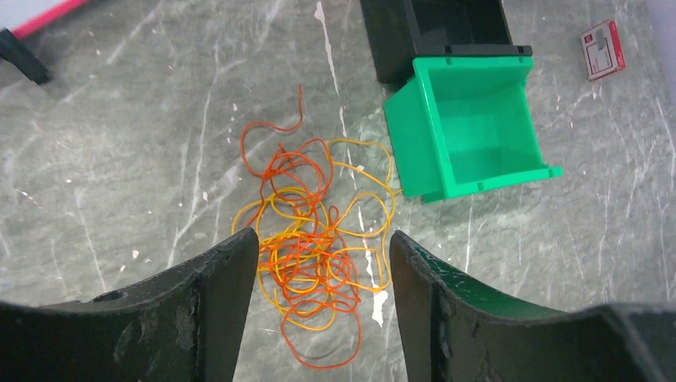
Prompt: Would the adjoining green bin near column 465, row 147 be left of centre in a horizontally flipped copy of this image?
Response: yes

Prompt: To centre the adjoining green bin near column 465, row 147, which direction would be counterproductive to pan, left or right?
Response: left

